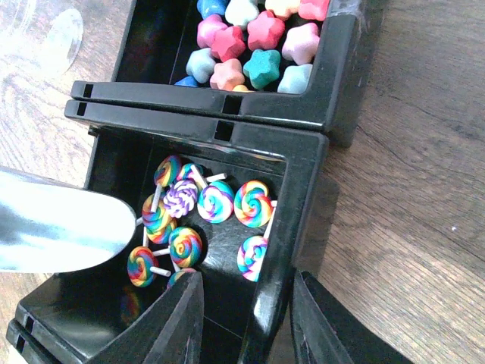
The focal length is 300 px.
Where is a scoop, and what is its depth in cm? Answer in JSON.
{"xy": [59, 227], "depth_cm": 15.8}
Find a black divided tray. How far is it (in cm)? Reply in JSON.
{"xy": [159, 43], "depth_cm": 19.7}
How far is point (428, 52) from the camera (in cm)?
14.4
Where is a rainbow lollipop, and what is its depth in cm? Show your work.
Position in the image: (253, 208)
Edges: (253, 180), (253, 227)
Apparent span = 227 − 180 = 47 px
Real span ≈ 2.5 cm
Distance from the camera = focal length × real span ÷ apparent span = 300 × 2.5 ÷ 47 = 16.0 cm
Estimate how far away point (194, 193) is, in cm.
18.2
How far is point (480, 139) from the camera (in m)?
0.130
